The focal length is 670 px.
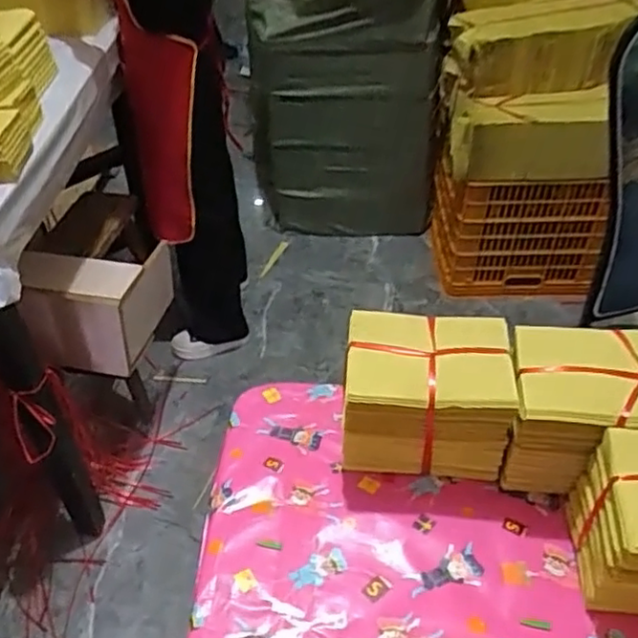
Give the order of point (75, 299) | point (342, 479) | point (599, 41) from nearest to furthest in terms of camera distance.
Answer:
point (342, 479), point (75, 299), point (599, 41)

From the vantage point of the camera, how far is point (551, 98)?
5.543 feet

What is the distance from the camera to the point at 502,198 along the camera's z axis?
5.944 ft

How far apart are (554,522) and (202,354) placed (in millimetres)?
1351

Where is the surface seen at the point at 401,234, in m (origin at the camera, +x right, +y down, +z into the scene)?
(0.253, -0.259, 2.219)

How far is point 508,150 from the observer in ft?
5.581

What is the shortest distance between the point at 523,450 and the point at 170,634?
97.4cm

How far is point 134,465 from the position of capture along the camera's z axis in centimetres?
161.3

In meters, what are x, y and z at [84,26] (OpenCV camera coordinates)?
(-0.539, -0.659, 1.564)

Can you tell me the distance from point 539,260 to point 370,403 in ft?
4.599

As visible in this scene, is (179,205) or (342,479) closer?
(342,479)

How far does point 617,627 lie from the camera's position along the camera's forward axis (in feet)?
1.964

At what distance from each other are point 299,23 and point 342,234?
24.62 inches

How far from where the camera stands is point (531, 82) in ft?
5.477

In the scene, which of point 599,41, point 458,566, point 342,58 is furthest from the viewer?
point 342,58

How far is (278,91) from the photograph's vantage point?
2.068m

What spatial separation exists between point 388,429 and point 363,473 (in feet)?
0.271

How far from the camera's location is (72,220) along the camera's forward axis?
1.659m

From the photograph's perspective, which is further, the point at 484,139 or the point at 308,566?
the point at 484,139

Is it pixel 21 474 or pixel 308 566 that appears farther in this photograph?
pixel 21 474

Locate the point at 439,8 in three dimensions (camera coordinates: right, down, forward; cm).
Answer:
(30.0, -79.0, 186.7)

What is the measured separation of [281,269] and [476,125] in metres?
0.767

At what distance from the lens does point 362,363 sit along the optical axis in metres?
0.683
